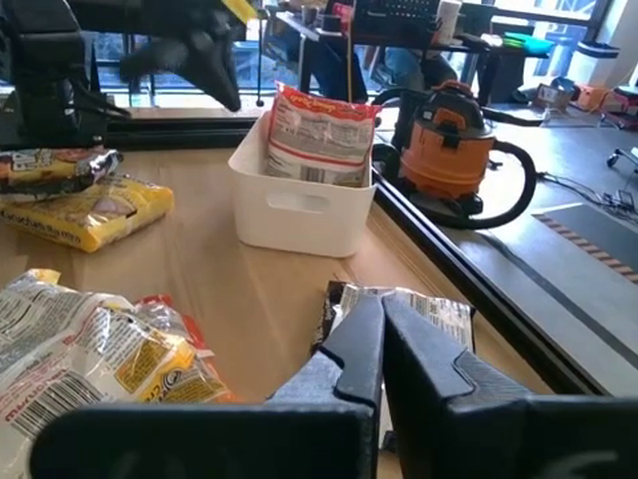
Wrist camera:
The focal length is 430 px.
**Question:** Report the depth value at the red-orange packet at [320, 133].
**Answer:** 510 millimetres

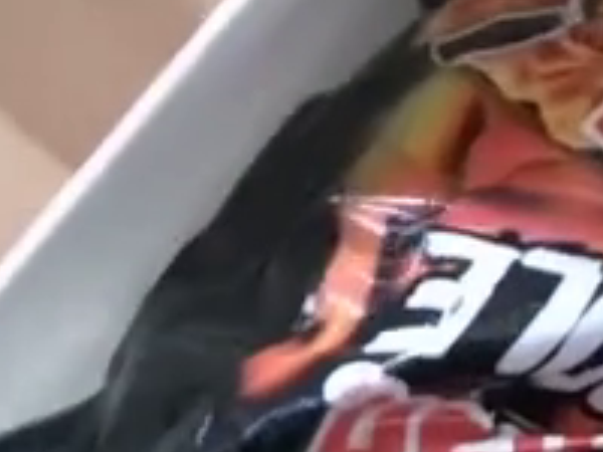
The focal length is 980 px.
**Question:** Report the depth value at the spot at pixel [565, 227].
**Answer:** 102 millimetres

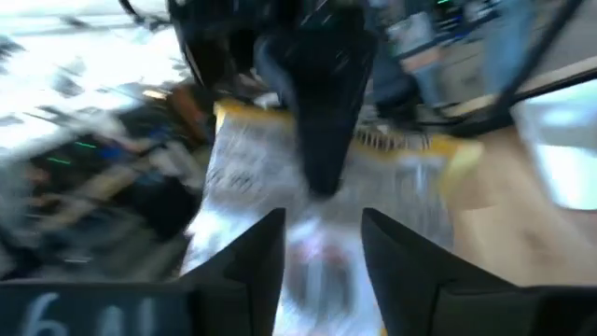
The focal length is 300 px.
**Question:** Report the depth value at the spot at pixel [170, 186].
**Answer:** 3509 millimetres

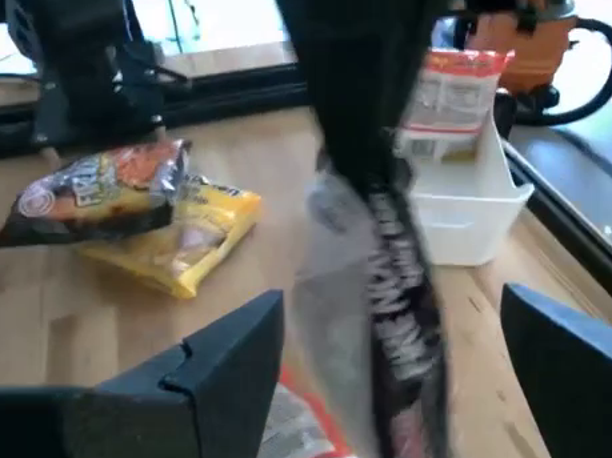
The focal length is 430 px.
**Question:** Report the depth value at the spot at pixel [498, 250].
**Answer:** 356 millimetres

